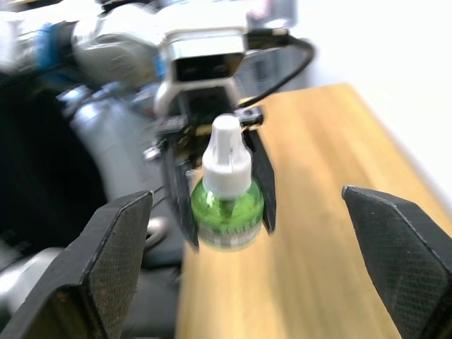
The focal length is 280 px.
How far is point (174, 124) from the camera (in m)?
0.19
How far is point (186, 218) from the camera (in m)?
0.15
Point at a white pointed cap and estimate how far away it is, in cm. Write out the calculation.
Pixel: (227, 158)
Edges: (203, 156), (251, 156)
Size in pixels = 251 - 203 = 48 px
Real size ≈ 2.3 cm
Depth = focal length · real size / size in pixels = 280 · 2.3 / 48 = 13.4 cm
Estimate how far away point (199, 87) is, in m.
0.18
